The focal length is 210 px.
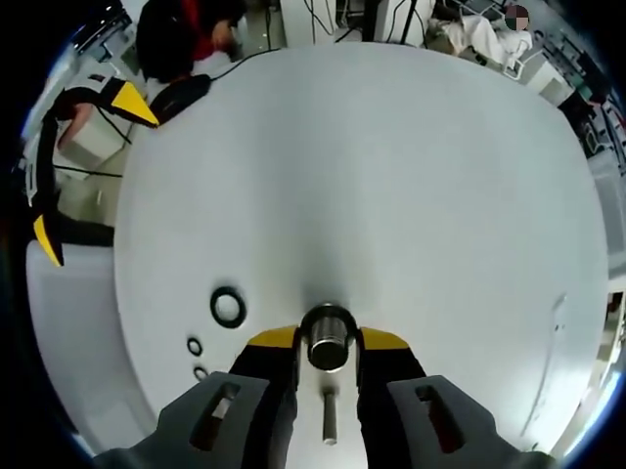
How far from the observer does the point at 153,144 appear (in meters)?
0.187

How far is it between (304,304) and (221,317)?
71mm

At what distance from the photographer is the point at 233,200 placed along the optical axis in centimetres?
16.5

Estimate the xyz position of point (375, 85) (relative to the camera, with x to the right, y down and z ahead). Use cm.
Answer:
(6.3, -17.4, 18.2)

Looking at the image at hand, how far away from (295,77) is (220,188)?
15.6cm

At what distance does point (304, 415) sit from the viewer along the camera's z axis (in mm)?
131

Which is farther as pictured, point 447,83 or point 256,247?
point 447,83

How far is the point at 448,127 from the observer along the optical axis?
17.1 centimetres

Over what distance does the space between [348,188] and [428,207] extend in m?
0.071

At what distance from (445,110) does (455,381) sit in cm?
28.8

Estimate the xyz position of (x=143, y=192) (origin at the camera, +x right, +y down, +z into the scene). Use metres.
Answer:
(-0.207, -0.054, 0.175)

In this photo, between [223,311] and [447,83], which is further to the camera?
[447,83]

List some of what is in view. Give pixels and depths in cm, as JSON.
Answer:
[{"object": "large bolt", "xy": [330, 353], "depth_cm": 8.2}]

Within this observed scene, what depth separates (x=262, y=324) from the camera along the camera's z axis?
147mm

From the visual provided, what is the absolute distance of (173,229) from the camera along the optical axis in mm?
164

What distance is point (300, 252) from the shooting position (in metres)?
0.155

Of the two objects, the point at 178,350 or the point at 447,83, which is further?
the point at 447,83

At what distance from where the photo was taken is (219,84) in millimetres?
195
